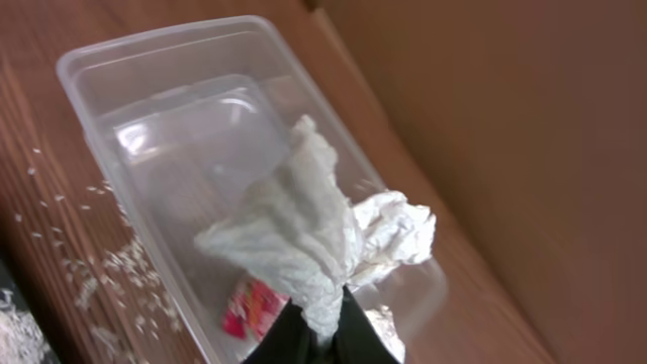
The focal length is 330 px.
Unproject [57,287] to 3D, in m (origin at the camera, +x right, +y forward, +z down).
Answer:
(-0.225, 0.273, 0.088)

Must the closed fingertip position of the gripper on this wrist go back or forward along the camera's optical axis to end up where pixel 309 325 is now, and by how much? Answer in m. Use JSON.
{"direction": "back", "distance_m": 0.024}

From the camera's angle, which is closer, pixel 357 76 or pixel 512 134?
pixel 512 134

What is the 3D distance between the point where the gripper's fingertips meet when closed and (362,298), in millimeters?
268

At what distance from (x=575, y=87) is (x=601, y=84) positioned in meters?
0.02

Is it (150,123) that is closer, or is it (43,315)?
(43,315)

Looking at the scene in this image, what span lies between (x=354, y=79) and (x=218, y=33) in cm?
22.9

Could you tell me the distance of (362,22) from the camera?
0.44m

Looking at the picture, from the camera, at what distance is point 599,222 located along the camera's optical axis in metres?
0.30

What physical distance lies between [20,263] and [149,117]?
173mm

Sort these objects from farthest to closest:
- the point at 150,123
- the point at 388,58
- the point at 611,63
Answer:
the point at 388,58
the point at 150,123
the point at 611,63

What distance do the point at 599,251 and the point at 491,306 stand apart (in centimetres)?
14.9

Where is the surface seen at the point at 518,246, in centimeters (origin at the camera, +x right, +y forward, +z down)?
(22.5, 37.9, 7.3)

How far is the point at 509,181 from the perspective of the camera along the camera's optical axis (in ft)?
1.17

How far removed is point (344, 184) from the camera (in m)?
0.34

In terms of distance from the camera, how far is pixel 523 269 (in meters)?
0.39

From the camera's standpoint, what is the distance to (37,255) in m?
0.28

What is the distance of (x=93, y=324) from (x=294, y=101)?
273 millimetres

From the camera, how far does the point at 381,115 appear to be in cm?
48.3

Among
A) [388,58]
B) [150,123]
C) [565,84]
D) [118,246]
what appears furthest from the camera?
[388,58]

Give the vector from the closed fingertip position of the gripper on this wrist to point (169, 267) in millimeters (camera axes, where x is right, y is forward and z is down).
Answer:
(-144, 210, 45)

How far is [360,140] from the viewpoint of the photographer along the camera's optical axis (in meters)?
0.45

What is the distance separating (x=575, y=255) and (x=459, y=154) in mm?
156

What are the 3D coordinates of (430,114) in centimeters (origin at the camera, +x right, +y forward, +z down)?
(13.1, 40.8, -8.5)

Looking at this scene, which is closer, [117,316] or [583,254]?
[117,316]

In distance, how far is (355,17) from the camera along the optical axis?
1.482ft

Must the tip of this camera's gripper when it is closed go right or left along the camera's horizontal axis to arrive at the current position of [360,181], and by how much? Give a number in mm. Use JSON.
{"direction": "right", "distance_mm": 35}
